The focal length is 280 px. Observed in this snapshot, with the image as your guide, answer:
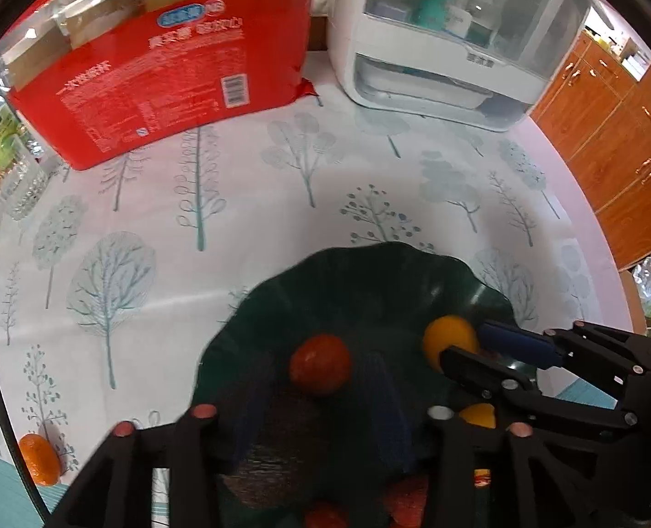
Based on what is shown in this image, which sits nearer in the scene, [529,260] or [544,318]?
[544,318]

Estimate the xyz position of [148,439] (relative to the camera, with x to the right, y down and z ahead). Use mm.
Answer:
(-56, 54, 63)

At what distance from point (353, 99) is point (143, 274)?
26.6cm

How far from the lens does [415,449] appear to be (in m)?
0.06

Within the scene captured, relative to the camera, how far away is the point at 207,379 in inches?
5.41

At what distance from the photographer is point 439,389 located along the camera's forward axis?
161 mm

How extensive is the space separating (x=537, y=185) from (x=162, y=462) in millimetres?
413

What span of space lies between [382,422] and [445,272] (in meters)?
0.12

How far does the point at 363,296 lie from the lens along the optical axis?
0.17 metres

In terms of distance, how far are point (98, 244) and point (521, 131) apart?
54.9 centimetres

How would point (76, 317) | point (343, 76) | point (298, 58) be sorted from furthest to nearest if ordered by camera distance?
point (343, 76)
point (298, 58)
point (76, 317)

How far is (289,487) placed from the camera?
9.9 cm

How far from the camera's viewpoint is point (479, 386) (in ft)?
0.35

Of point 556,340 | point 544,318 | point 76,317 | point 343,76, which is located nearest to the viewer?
point 556,340

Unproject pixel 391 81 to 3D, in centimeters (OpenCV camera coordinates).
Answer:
(7.0, -19.6, 25.0)

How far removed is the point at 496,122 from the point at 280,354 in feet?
1.23

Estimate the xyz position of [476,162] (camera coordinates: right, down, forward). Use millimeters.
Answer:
(166, -115, 265)

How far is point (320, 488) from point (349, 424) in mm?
47

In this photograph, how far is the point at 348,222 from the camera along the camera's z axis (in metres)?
0.21

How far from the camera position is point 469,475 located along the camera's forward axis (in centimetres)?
4.7

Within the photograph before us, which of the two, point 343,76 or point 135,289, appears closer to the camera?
point 135,289

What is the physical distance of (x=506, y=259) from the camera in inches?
8.61

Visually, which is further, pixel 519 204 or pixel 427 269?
pixel 519 204
